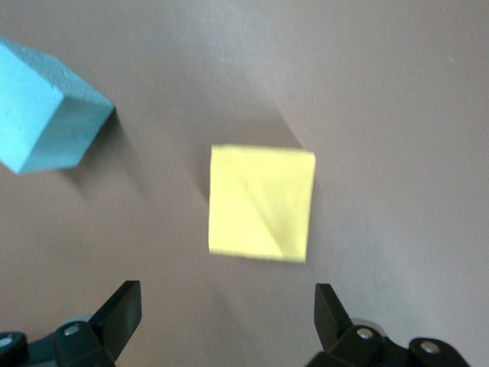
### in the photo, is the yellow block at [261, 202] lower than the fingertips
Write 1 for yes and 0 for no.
0

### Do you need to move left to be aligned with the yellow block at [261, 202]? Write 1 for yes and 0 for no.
0

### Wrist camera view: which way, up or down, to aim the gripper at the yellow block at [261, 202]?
up

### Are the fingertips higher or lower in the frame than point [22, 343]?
higher

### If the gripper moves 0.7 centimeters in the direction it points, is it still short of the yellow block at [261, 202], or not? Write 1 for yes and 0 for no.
1

